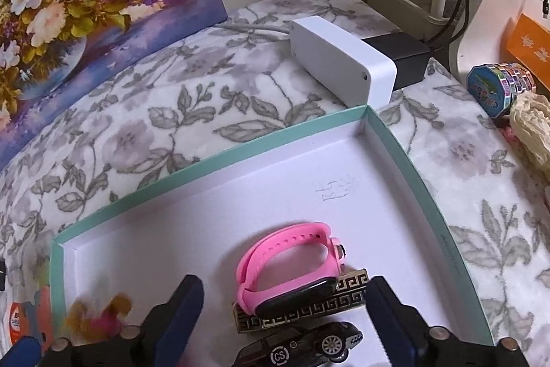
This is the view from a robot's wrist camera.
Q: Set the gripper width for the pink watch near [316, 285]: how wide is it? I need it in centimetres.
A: 6.0
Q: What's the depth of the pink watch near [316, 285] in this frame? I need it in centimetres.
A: 12.8
